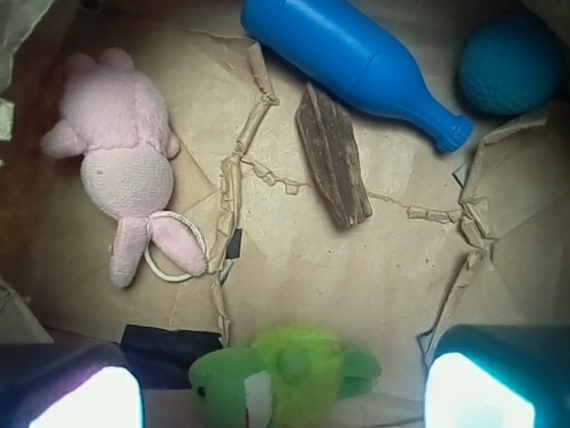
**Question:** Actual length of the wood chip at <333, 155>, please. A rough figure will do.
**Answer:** 7 centimetres

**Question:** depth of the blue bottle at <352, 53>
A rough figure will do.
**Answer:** 15 centimetres

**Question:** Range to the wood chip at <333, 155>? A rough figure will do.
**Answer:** 16 centimetres

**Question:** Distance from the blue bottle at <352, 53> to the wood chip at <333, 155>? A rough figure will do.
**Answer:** 4 centimetres

